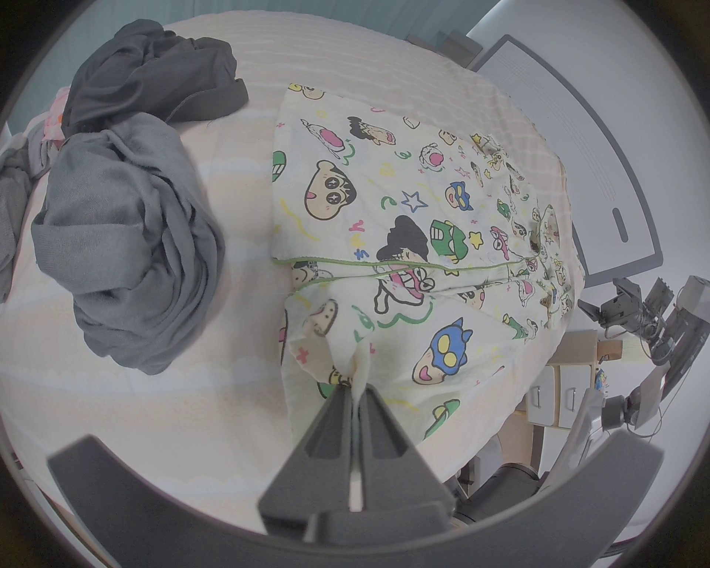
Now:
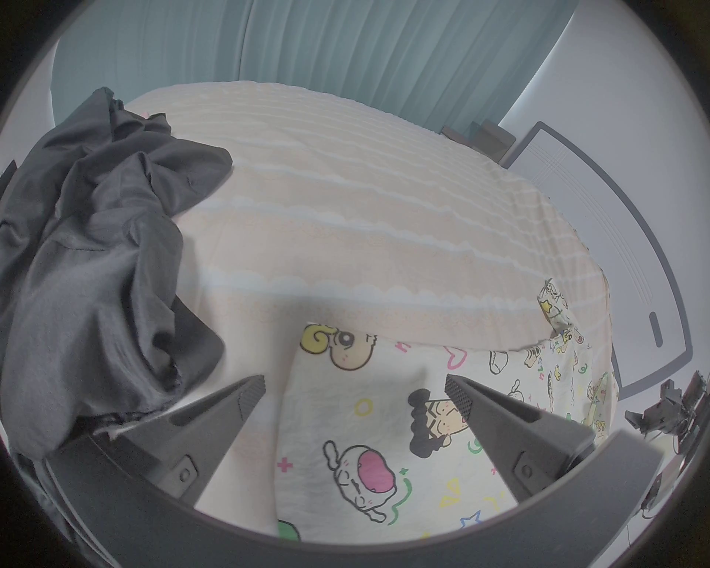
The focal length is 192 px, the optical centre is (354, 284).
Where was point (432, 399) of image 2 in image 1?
[363, 122]
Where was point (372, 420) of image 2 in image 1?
[325, 116]
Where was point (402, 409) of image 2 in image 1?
[343, 118]
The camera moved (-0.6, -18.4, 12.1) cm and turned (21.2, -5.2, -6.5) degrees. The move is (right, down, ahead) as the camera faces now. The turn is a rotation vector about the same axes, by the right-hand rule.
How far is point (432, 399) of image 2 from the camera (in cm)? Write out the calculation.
Match in image 1: (363, 122)
Lens distortion: too large to triangulate
Estimated depth ≈ 11.1 cm
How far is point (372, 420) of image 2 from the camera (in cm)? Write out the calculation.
Match in image 1: (325, 116)
Lens distortion: too large to triangulate
Estimated depth ≈ 9.4 cm
